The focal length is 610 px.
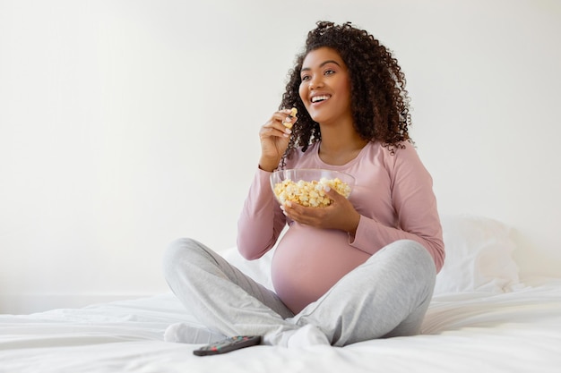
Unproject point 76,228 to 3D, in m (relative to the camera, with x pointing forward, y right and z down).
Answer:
(2.51, -0.84, 0.17)

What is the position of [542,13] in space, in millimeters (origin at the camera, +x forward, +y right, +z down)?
(2363, 1012, -668)

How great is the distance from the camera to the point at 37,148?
100 inches

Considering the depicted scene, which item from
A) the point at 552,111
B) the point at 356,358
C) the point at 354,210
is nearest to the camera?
the point at 356,358

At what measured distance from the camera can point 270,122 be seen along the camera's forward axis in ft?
5.15

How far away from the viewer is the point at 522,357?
0.85m

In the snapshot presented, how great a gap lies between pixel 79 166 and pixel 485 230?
5.31 ft

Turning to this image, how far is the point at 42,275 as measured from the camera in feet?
8.26

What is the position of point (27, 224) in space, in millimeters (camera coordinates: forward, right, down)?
(2527, -1046, 159)

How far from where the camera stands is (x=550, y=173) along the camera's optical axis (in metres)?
2.31

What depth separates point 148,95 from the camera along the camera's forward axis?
254 centimetres

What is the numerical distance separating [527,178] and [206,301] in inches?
62.9

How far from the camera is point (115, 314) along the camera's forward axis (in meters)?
1.56

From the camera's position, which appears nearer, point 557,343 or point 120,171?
point 557,343

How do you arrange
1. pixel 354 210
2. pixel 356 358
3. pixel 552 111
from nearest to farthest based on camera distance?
pixel 356 358
pixel 354 210
pixel 552 111

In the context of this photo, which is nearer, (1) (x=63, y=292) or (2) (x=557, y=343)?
(2) (x=557, y=343)

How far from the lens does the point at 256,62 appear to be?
2.52m

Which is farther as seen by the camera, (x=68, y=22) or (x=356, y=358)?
(x=68, y=22)

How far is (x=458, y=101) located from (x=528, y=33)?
0.37 meters

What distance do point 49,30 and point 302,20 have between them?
1064 mm

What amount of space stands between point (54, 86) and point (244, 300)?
1.79 metres

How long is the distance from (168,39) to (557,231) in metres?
1.72

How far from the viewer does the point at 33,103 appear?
256 cm
